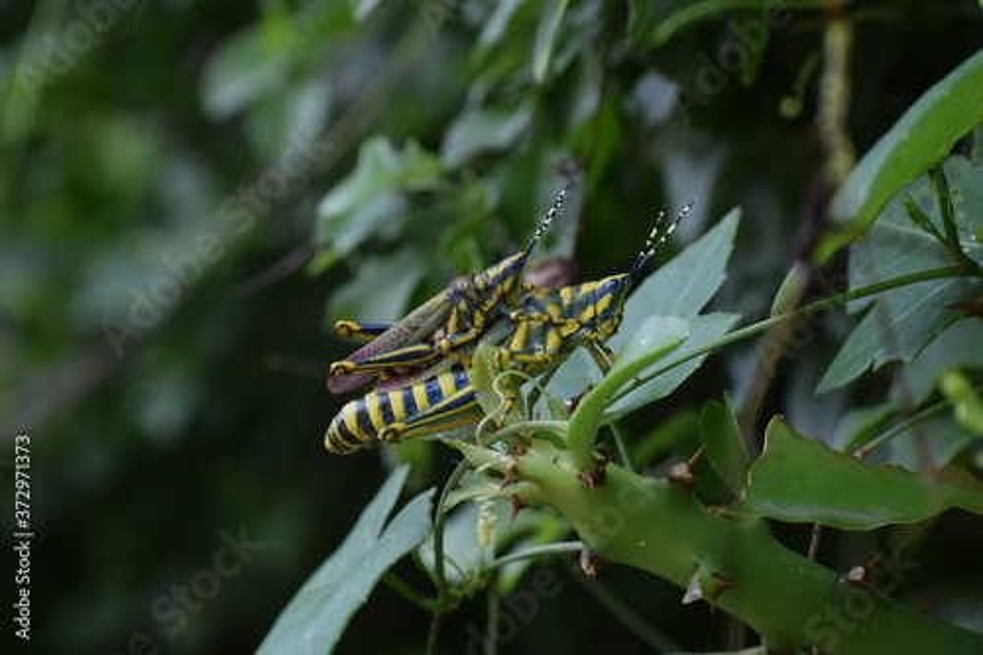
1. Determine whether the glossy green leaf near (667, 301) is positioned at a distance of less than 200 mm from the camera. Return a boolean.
false
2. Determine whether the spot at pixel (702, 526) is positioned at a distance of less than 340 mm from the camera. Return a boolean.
true
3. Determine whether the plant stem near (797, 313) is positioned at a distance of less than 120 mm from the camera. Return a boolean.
false
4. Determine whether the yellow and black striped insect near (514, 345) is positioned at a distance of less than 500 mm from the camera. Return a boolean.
true
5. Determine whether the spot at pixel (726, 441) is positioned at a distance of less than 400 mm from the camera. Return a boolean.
true
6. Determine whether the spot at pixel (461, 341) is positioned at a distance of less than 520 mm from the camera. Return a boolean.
true
